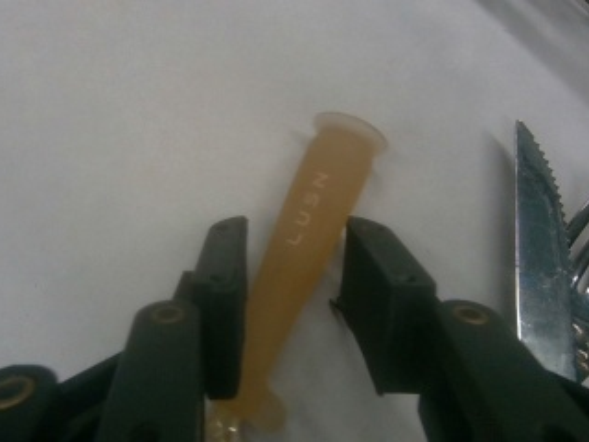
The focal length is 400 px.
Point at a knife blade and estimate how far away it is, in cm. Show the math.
Position in the image: (543, 328)
Edge pixels: (517, 251), (568, 249)
Apparent size = sqrt((568 - 517)^2 + (251 - 249)^2) = 51 px
True size ≈ 1.4 cm
Depth = focal length * true size / apparent size = 400 * 1.4 / 51 = 11.0 cm
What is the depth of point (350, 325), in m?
0.10
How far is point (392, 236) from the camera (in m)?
0.08
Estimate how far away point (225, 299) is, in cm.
6.9
